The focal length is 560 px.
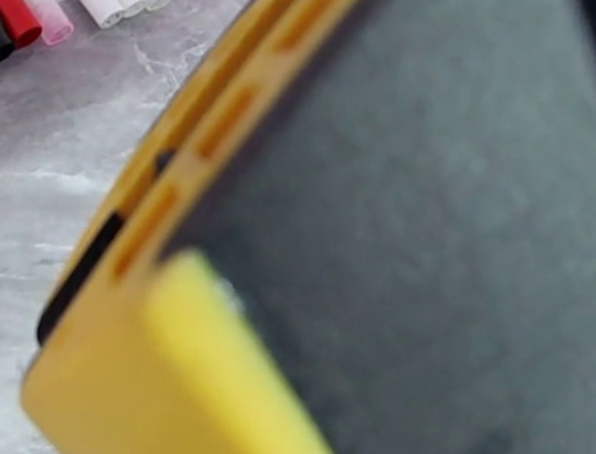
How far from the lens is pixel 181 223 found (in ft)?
0.11

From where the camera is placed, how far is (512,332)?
0.04 m

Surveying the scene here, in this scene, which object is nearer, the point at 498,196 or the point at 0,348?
the point at 498,196

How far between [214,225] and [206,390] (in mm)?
11

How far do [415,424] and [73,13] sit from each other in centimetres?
26.8

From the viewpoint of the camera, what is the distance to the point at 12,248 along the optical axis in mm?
201

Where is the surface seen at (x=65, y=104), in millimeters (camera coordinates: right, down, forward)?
(-102, -57, 232)

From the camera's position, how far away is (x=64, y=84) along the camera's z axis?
9.22 inches

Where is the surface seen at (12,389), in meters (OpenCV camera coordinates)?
(-0.107, 0.060, 0.185)

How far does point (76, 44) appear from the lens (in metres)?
0.24

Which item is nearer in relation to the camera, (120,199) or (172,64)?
(120,199)

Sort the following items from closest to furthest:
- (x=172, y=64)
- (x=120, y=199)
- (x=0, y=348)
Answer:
(x=120, y=199)
(x=0, y=348)
(x=172, y=64)

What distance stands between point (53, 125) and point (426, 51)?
0.23 metres

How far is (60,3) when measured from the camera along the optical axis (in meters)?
0.24

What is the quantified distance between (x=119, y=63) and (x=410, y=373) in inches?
9.96

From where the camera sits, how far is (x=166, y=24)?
278mm

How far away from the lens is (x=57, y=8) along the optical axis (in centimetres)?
22.9
